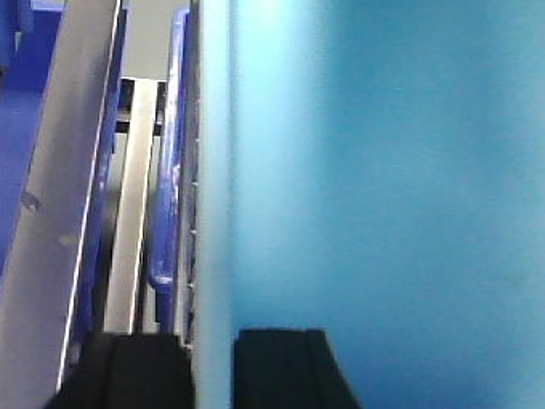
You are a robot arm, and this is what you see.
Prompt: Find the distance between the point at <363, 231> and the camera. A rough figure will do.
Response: about 22 centimeters

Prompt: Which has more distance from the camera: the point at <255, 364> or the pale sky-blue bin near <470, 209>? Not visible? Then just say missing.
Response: the pale sky-blue bin near <470, 209>

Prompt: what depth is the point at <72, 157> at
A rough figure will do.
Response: about 44 centimeters

